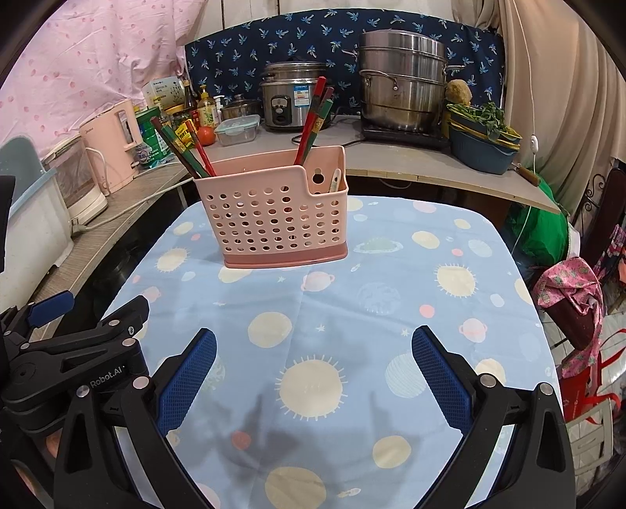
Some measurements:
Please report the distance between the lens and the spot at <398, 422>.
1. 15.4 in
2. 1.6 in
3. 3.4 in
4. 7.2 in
4.
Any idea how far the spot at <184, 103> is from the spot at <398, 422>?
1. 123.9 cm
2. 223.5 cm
1.
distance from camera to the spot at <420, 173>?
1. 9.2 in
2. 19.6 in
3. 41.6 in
2.
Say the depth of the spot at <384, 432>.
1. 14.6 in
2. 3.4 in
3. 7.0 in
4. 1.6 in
3.
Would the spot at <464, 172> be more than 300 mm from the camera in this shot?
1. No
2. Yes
2.
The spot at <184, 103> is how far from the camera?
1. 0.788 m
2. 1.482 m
1.
